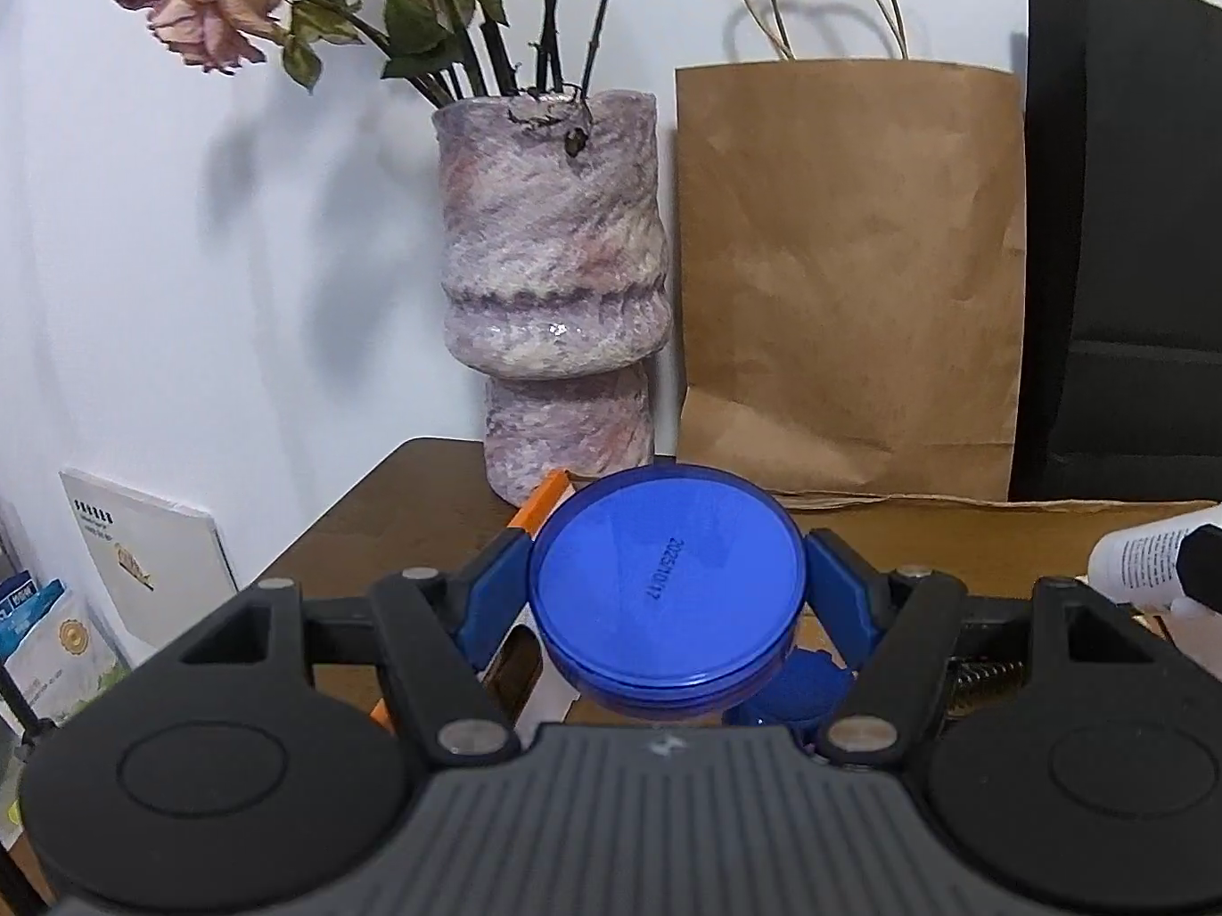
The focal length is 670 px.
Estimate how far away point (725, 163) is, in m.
0.371
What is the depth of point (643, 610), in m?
0.134
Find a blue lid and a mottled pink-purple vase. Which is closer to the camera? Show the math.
Blue lid: pixel (666, 578), depth: about 14.0 cm
Mottled pink-purple vase: pixel (557, 249), depth: about 32.1 cm
Compare the depths: 14.0 < 32.1
Closer to the camera: blue lid
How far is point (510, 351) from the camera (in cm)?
33.8
